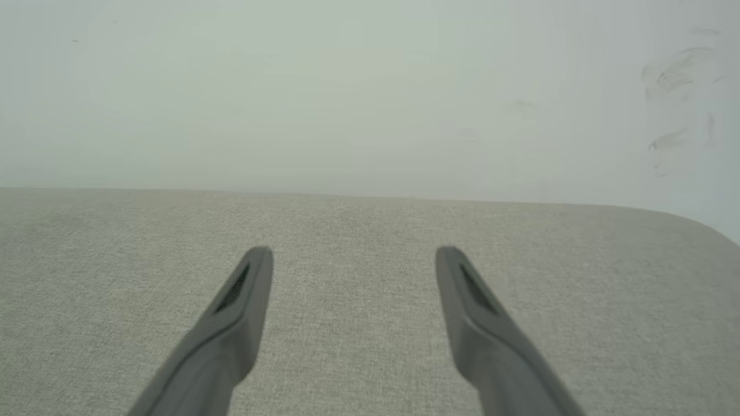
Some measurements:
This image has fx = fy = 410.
- the depth at the spot at (64, 323)? Give it in millimetres. Answer in a sentence.
- I'd estimate 274 mm.
- how far away is the spot at (469, 247) from the camera in this shot
Give it in millimetres. Tell me briefly.
- Around 371 mm.
- Ranking the spot at (329, 404) and the spot at (105, 50) by distance from the camera, which comes out farther? Answer in a sentence.
- The spot at (105, 50) is further.
- what is distance of the spot at (351, 351) to the camera
Give it in millimetres. Answer in a sentence.
- The spot at (351, 351) sits about 259 mm away.
- Not the pixel distance, the real one: how far is the spot at (105, 50) from the spot at (64, 323)? Give it in millimetres. Tell me briefly.
- Best guess: 479 mm.
- Out of the spot at (618, 199) and the spot at (213, 244), which is closer in? Answer in a sentence.
- The spot at (213, 244) is the nearer one.
- If you measured straight from the spot at (469, 247) to the spot at (618, 199) with a ruler, what would you get? Give it in millimetres. Tell me briefly.
- Straight line: 392 mm.
- how far between the spot at (351, 351) and the spot at (329, 404)
Give it in millimetres. Tell me briefly.
- 40 mm
